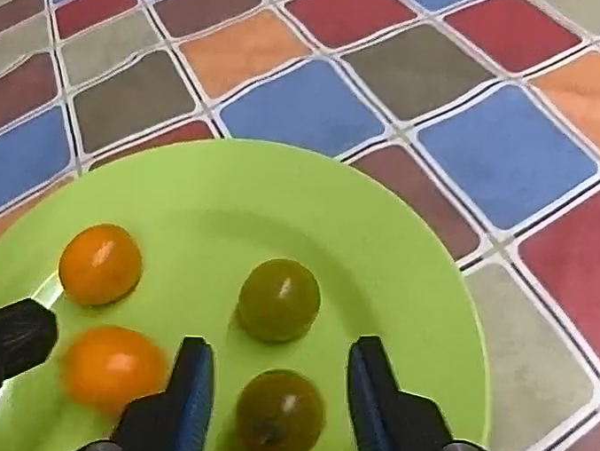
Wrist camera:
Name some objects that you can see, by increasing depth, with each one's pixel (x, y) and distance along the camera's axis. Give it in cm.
- orange fruit: [105, 368], 17.1 cm
- green round fruit: [278, 301], 18.2 cm
- orange fruit: [101, 265], 20.2 cm

